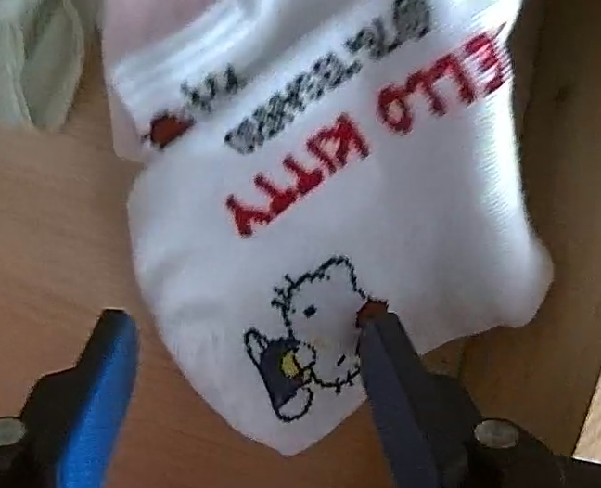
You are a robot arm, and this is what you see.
For this image, determine the depth of point <198, 113>. Answer in centimetres.
Answer: 11.4 centimeters
How far is point <117, 393> from where the picture was taken, in centimetres?
Answer: 10.2 centimeters
What is the depth value of point <531, 393>, in centimetres?
Answer: 11.6 centimeters
